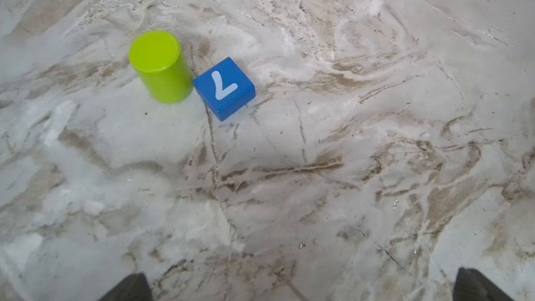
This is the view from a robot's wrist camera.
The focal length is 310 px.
Gripper shoves the lime green cylinder at (155, 51) sideways, camera view: which way does it go, right or left?
Answer: left
If I draw an arrow from the lime green cylinder at (155, 51) to the gripper, does it point left or right?
Answer: right
